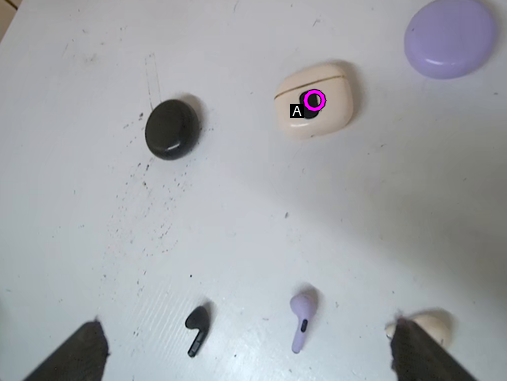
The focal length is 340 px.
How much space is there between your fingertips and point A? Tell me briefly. Straight-line range from the fingertips to point A: 160 mm.
